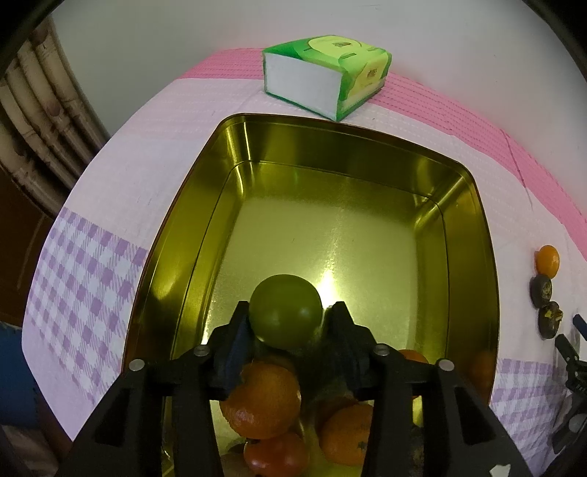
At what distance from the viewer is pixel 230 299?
0.129 m

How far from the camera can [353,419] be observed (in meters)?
0.086

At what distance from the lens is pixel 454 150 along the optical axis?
19.5 centimetres

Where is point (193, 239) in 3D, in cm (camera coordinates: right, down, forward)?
(-5.8, -0.6, 12.4)

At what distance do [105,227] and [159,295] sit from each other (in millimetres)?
117

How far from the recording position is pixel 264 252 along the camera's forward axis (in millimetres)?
141

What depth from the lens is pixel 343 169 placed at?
0.158 meters

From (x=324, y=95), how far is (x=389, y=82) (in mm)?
175

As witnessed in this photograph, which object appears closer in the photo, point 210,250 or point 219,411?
point 219,411

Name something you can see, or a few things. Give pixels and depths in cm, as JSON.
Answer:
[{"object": "oranges", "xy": [264, 400], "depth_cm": 8.0}, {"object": "gold tin", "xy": [183, 235], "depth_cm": 11.2}, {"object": "green fruit", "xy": [284, 315], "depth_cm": 9.5}]

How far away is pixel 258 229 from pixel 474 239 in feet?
0.470

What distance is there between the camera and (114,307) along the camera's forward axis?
0.123 meters

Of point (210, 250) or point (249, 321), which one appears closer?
point (249, 321)

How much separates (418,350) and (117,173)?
0.980 ft

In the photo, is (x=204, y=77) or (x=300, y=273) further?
(x=204, y=77)

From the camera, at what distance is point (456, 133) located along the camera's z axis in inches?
8.30

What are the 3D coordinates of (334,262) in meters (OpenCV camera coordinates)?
(0.026, 0.008, 0.139)

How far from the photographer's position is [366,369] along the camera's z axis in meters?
0.068
